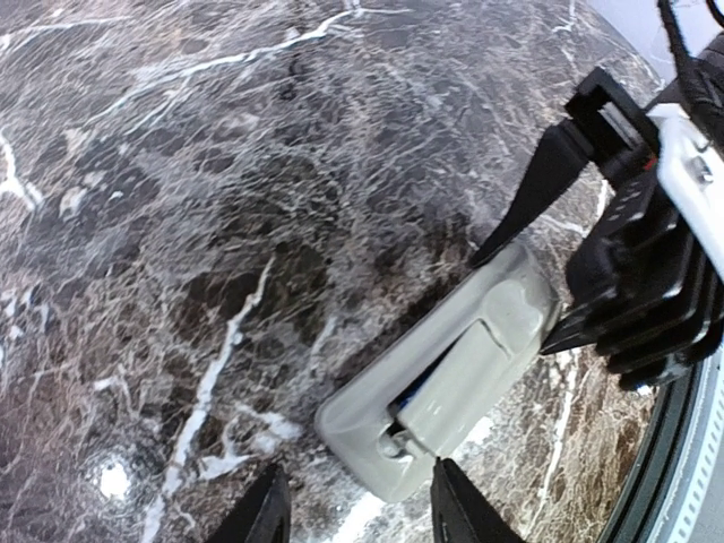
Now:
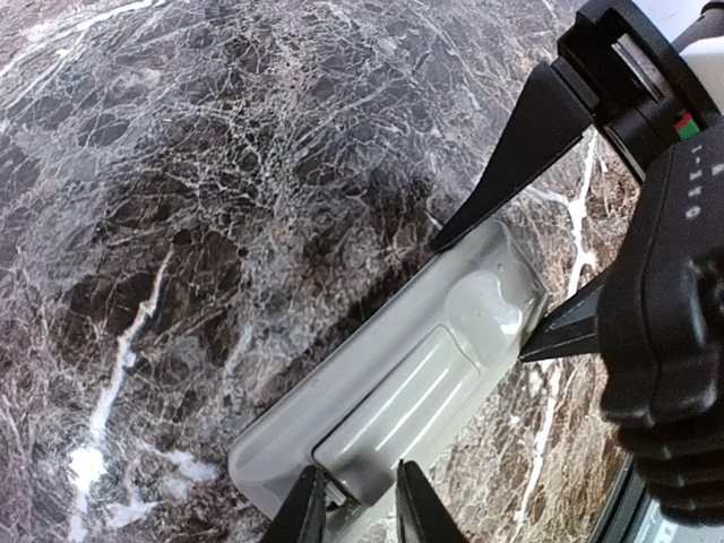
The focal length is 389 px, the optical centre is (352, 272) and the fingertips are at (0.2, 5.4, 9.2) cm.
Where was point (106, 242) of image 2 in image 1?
[221, 247]
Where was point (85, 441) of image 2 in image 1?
[191, 403]
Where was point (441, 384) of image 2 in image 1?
[482, 363]
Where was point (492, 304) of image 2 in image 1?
[518, 306]
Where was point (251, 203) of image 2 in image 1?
[334, 224]
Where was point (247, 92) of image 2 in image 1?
[327, 138]
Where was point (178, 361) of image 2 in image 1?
[276, 341]
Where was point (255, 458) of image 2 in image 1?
[341, 414]
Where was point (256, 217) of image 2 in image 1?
[338, 236]
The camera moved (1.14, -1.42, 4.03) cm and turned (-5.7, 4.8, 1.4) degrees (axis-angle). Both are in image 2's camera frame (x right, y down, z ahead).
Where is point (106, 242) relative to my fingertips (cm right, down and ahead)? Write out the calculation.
Match in image 1: (221, 247)
Lens distortion: too large to triangulate
Depth ≈ 10.8 cm
Right of the camera ≈ -7.9 cm
Down from the camera ≈ -1.0 cm
From the fingertips = (right, down, depth) − fingertips = (-7.9, -1.0, 10.8) − (0.2, 5.4, 9.2) = (-8.1, -6.4, 1.6) cm
Between the fingers? no
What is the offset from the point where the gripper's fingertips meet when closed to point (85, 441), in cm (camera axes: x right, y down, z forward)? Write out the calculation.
Match in image 1: (191, 403)
Lens distortion: too large to triangulate
Depth ≈ 9.3 cm
Right of the camera ≈ -8.3 cm
Down from the camera ≈ 5.3 cm
From the fingertips = (right, down, depth) − fingertips = (-8.3, 5.3, 9.3) − (0.2, 5.4, 9.2) = (-8.5, -0.1, 0.1) cm
Between the fingers? no
